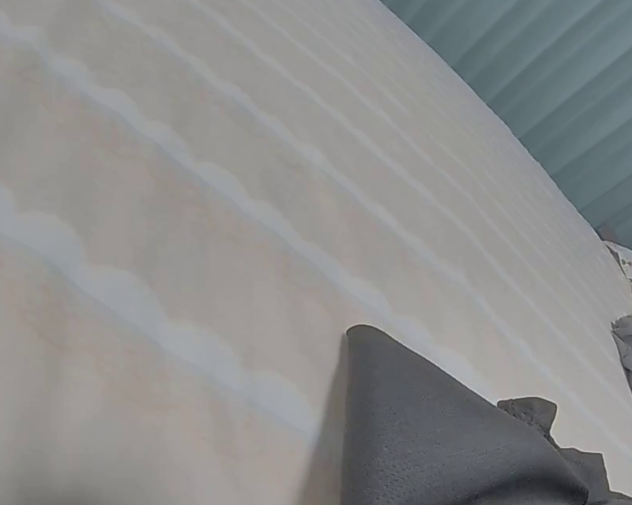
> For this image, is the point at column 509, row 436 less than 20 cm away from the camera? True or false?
true
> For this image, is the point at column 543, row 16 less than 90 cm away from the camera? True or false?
false
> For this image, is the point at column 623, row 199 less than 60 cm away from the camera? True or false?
false
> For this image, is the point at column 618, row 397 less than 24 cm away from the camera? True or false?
false
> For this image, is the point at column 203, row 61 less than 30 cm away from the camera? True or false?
true
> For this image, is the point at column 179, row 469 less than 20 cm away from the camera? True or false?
true
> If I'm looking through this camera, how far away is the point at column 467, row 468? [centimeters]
11.9 cm
